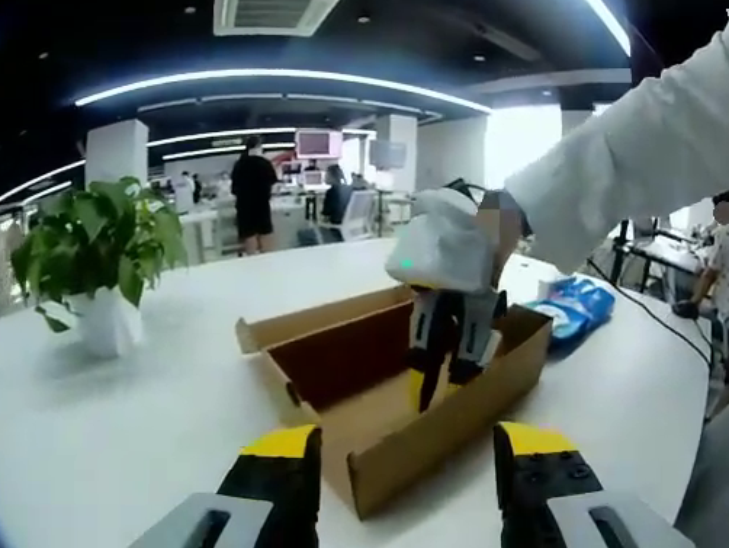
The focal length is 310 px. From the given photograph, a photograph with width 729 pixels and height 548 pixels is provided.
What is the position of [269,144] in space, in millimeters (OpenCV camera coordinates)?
(-2112, -2763, 5983)

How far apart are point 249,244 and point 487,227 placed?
2.74 meters

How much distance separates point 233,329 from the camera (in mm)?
511

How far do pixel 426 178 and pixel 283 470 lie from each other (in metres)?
6.90

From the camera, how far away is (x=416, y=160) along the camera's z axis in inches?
260.35

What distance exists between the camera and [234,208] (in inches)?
109.68

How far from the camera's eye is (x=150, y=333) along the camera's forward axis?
0.49m

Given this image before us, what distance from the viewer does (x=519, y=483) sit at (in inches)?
2.20

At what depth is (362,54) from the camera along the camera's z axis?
3.48m

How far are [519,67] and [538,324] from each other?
481.6cm

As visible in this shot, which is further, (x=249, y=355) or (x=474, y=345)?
(x=249, y=355)

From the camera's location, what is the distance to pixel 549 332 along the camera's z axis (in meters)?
0.31

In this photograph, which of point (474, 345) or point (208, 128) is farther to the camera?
point (208, 128)

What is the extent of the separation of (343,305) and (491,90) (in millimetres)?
5097

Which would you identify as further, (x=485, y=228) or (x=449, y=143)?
(x=449, y=143)

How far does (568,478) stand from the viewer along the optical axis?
0.05 m

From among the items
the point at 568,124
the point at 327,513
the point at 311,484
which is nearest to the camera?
the point at 311,484

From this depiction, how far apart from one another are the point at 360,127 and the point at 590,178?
7.08m

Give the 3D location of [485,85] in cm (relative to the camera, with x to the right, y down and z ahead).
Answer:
(184.8, -316.2, 406.8)

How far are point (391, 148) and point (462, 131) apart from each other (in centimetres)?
269.8

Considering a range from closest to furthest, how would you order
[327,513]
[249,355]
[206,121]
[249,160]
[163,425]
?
[327,513] → [163,425] → [249,355] → [249,160] → [206,121]

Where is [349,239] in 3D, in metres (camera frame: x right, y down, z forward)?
(-0.150, -0.336, 2.950)

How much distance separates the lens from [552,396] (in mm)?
301
